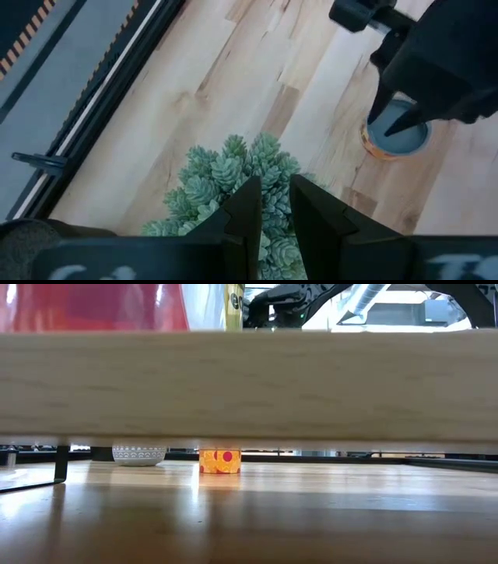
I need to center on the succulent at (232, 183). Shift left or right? left
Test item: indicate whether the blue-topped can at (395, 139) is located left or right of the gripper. right
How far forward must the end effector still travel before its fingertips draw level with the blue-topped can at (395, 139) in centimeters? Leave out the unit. 15.4
